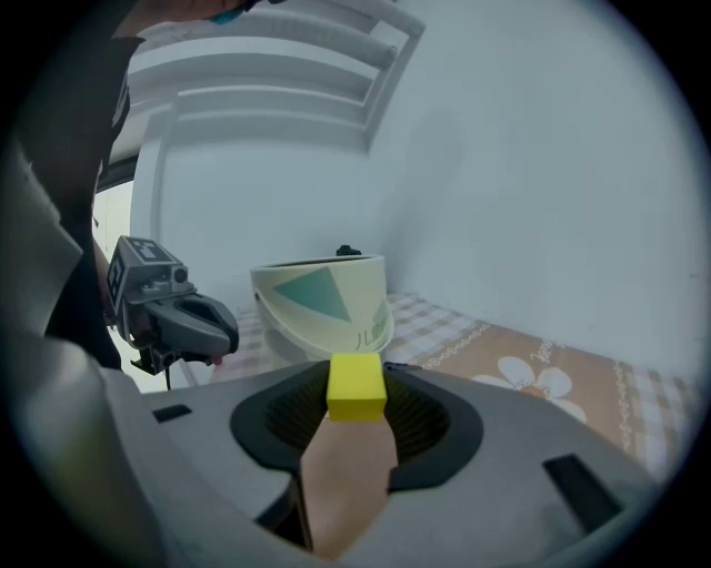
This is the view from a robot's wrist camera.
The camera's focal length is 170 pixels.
Operator: Is the yellow block at (357, 388) nearer to the camera than the surface at (271, 193), or the other way round?
Robot: the yellow block at (357, 388)
Operator: Tell me how far into the scene the surface at (410, 362) sits, measured from the camera.
Robot: approximately 10.6 inches
Operator: depth from camera for the surface at (238, 362)
Robot: approximately 11.0 inches
Operator: Which is closest to the camera between the surface at (261, 361) and the surface at (401, 323)?
Robot: the surface at (261, 361)
Operator: In this picture, how far from the camera is the surface at (488, 145)?
Robot: approximately 11.3 inches
Operator: Now find how far the yellow block at (357, 388) is from the surface at (410, 362).
Robot: approximately 8.4 inches
Operator: I want to know how far the surface at (488, 145) is from the surface at (238, 362).
Robot: approximately 30.2 inches
